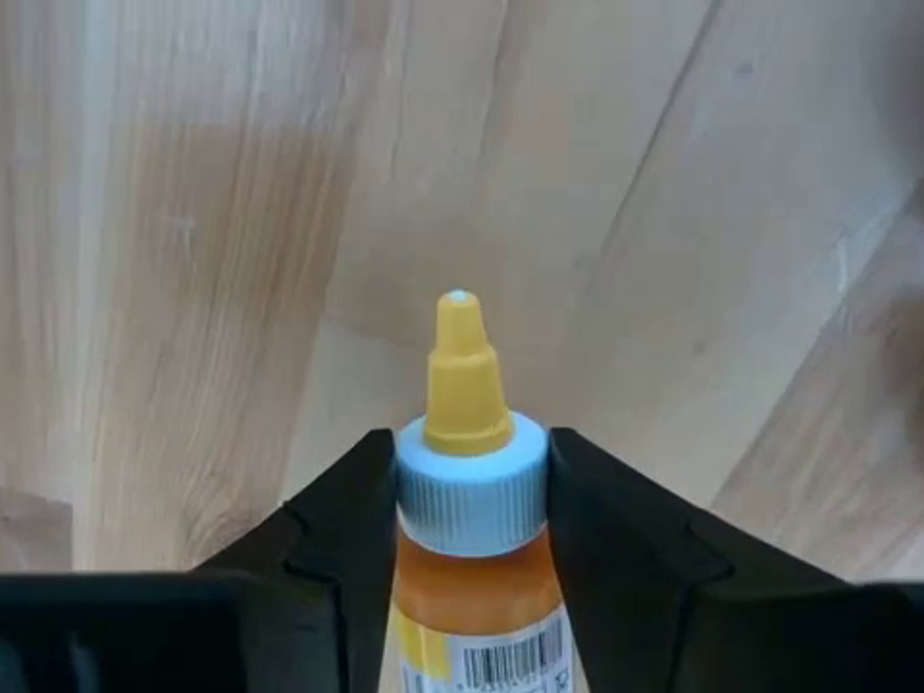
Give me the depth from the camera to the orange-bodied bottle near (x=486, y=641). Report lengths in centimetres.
10.3 cm.
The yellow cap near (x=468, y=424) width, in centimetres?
1.1 cm.
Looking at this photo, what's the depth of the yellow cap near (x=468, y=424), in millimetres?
99 mm.
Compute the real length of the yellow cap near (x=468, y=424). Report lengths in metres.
0.026 m.
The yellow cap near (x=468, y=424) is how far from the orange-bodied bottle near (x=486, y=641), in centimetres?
3.7 cm.
